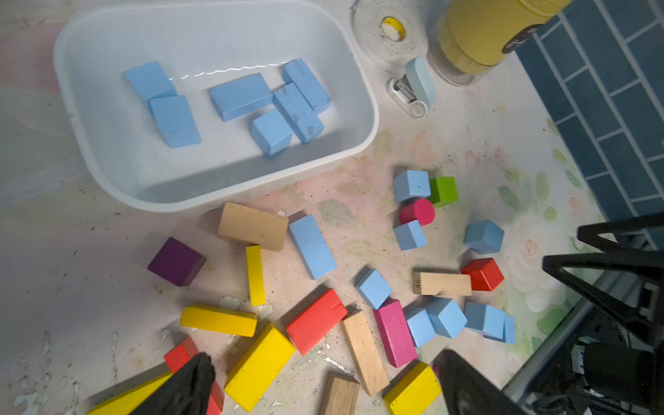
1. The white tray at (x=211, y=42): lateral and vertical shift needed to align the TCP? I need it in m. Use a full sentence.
The alignment correction needed for the white tray at (x=211, y=42) in the end effector's frame is 0.11 m to the left and 0.13 m up.
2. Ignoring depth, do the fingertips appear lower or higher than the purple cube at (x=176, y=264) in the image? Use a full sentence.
In the image, the fingertips appear lower than the purple cube at (x=176, y=264).
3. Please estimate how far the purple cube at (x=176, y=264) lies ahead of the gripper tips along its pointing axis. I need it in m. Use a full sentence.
Along where the gripper points, the separation between its tips and the purple cube at (x=176, y=264) is 0.10 m.
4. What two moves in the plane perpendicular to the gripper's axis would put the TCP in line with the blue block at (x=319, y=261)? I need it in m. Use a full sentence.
Move the gripper 0.01 m to the left and 0.06 m down.
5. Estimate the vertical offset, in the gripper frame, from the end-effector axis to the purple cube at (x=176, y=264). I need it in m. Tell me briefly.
Move 0.03 m down.
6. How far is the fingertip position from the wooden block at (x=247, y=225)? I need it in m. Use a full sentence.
The distance separating the wooden block at (x=247, y=225) from the fingertips is 0.15 m.
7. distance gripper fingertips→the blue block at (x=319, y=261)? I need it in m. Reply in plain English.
Distance from the fingertips to the blue block at (x=319, y=261): 0.15 m.
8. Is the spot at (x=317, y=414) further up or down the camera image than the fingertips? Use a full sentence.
In the camera image, the spot at (x=317, y=414) appears further down.
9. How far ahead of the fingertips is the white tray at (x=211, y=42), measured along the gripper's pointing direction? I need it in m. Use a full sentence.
The axial distance from the jaws to the white tray at (x=211, y=42) is 0.22 m.
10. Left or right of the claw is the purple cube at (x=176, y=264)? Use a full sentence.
For alignment with the purple cube at (x=176, y=264), the direction of travel is left.
